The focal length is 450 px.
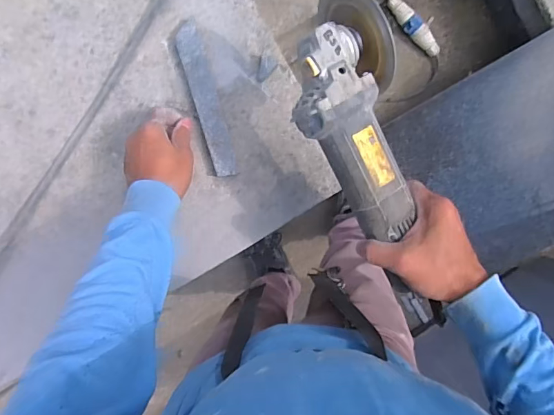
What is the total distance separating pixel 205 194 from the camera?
0.584 metres

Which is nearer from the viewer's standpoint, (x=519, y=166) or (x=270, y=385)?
(x=270, y=385)

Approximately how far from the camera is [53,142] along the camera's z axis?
57.8cm

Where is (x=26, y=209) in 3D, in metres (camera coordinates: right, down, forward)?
(-0.322, 0.002, 0.574)

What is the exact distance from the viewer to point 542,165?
1.204 metres

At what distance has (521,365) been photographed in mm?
371

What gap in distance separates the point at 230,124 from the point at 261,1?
67.2 centimetres

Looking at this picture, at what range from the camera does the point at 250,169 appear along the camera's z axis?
58.6cm

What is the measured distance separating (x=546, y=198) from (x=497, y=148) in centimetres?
19.1

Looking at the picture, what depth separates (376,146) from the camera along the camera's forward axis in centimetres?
40.7

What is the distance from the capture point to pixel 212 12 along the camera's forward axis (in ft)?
1.874

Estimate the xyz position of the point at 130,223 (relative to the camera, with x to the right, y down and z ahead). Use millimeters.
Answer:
(-139, 15, 422)

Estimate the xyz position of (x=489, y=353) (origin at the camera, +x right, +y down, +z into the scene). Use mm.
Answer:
(186, 127, 391)

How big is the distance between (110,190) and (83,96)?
0.413 feet

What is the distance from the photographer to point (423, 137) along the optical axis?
4.178ft

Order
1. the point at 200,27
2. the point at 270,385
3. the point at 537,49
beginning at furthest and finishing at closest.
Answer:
the point at 537,49
the point at 200,27
the point at 270,385

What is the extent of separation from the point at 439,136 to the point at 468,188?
186mm

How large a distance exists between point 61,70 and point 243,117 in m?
0.240

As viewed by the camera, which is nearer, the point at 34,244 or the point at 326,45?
the point at 326,45

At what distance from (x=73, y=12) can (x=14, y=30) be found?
0.265 feet

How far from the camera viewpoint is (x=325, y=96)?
1.257 feet

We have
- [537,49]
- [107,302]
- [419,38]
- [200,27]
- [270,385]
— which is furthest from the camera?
[419,38]

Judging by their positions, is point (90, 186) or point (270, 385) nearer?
point (270, 385)
